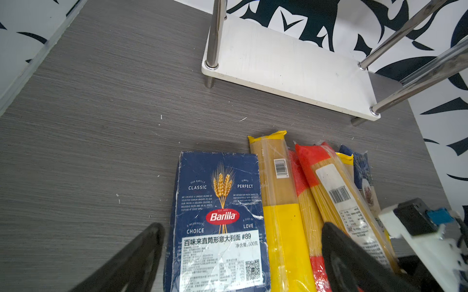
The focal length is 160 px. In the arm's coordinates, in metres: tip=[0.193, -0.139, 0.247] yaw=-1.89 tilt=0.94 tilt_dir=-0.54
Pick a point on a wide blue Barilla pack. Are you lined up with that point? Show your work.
Wide blue Barilla pack: at (219, 214)
Where the gripper would land, going straight down: (205, 226)
Gap right in the image ≈ 0.020 m
Gap up in the image ≈ 0.015 m
Image right, in the arm's axes = (cos(yaw), sin(yaw)) = (cos(-1.89), sin(-1.89)) = (-0.314, -0.949)
Image up, in the arm's axes = (-sin(yaw), cos(yaw)) = (0.949, -0.314)
Move = gap right × image right + gap up × image up = 0.020 × (-0.314, -0.949) + 0.015 × (0.949, -0.314) = (0.008, -0.024) m
Goal = tip + move = (0.193, -0.139) + (0.008, -0.024) = (0.201, -0.163) m
Distance to move = √(0.008² + (-0.024)²) = 0.025 m
Lined up (within 0.02 m)? 0.025 ≥ 0.02, so no
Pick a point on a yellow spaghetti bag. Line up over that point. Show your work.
Yellow spaghetti bag: at (281, 202)
Where the gripper would land, going straight down: (205, 226)
Gap right in the image ≈ 0.138 m
Gap up in the image ≈ 0.036 m
Image right, in the arm's axes = (cos(yaw), sin(yaw)) = (cos(-1.89), sin(-1.89)) = (-0.314, -0.949)
Image up, in the arm's axes = (-sin(yaw), cos(yaw)) = (0.949, -0.314)
Move = gap right × image right + gap up × image up = 0.138 × (-0.314, -0.949) + 0.036 × (0.949, -0.314) = (-0.009, -0.142) m
Goal = tip + move = (0.193, -0.139) + (-0.009, -0.142) = (0.184, -0.281) m
Distance to move = √((-0.009)² + (-0.142)²) = 0.142 m
Already lined up (within 0.02 m)? 0.142 ≥ 0.02, so no
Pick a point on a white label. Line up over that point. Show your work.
White label: at (334, 187)
Where the gripper would land, going straight down: (205, 226)
Gap right in the image ≈ 0.217 m
Gap up in the image ≈ 0.057 m
Image right, in the arm's axes = (cos(yaw), sin(yaw)) = (cos(-1.89), sin(-1.89)) = (-0.314, -0.949)
Image up, in the arm's axes = (-sin(yaw), cos(yaw)) = (0.949, -0.314)
Move = gap right × image right + gap up × image up = 0.217 × (-0.314, -0.949) + 0.057 × (0.949, -0.314) = (-0.014, -0.224) m
Goal = tip + move = (0.193, -0.139) + (-0.014, -0.224) = (0.179, -0.363) m
Distance to move = √((-0.014)² + (-0.224)²) = 0.224 m
Already lined up (within 0.02 m)? 0.224 ≥ 0.02, so no
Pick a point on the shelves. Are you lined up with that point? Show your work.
Shelves: at (291, 65)
Where the gripper would land, going straight down: (205, 226)
Gap right in the image ≈ 0.198 m
Gap up in the image ≈ 0.364 m
Image right, in the arm's axes = (cos(yaw), sin(yaw)) = (cos(-1.89), sin(-1.89)) = (-0.314, -0.949)
Image up, in the arm's axes = (-sin(yaw), cos(yaw)) = (0.949, -0.314)
Move = gap right × image right + gap up × image up = 0.198 × (-0.314, -0.949) + 0.364 × (0.949, -0.314) = (0.283, -0.302) m
Goal = tip + move = (0.193, -0.139) + (0.283, -0.302) = (0.476, -0.441) m
Distance to move = √(0.283² + (-0.302)²) = 0.414 m
Lined up (within 0.02 m)? 0.414 ≥ 0.02, so no
